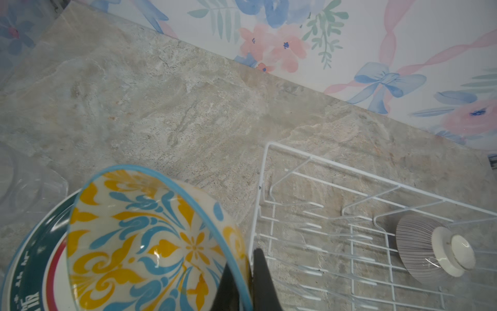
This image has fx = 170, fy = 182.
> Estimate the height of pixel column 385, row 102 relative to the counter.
Roughly 2.3 centimetres.
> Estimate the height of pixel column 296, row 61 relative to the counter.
Roughly 3.5 centimetres.
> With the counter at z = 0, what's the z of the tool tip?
Roughly 19.3 centimetres.
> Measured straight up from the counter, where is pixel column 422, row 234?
Roughly 5.8 centimetres.
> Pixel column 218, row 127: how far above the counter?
Roughly 0.0 centimetres.
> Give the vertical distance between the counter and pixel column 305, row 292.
Roughly 0.0 centimetres.
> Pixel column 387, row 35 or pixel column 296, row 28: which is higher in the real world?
Pixel column 387, row 35.
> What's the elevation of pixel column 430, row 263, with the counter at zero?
Roughly 6.3 centimetres.
